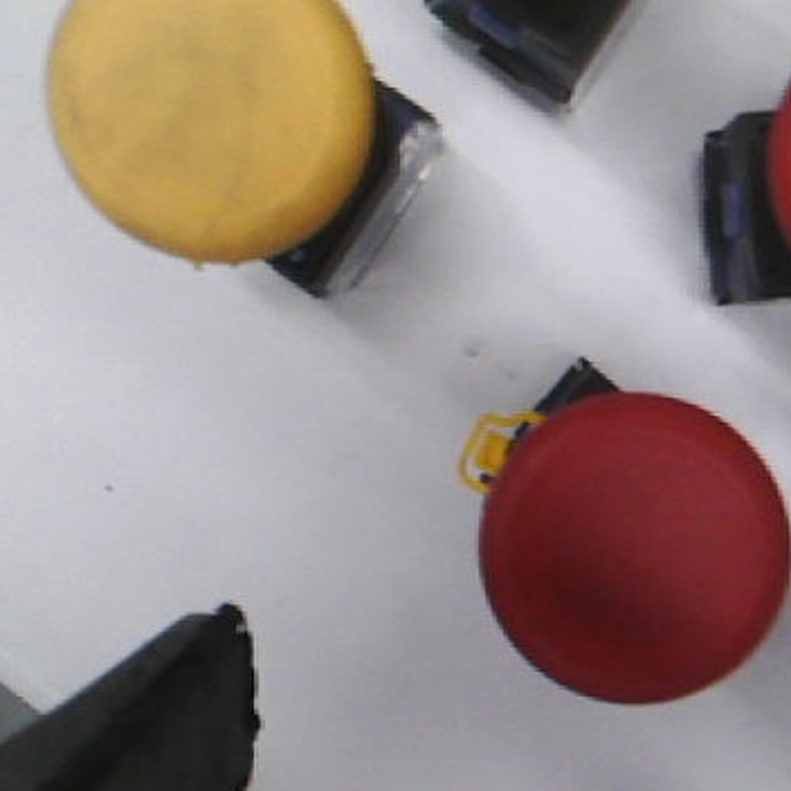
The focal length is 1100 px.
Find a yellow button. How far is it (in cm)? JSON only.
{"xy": [210, 77], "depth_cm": 12.8}
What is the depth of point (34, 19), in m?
0.201
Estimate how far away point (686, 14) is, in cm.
20.0
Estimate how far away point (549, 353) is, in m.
0.205
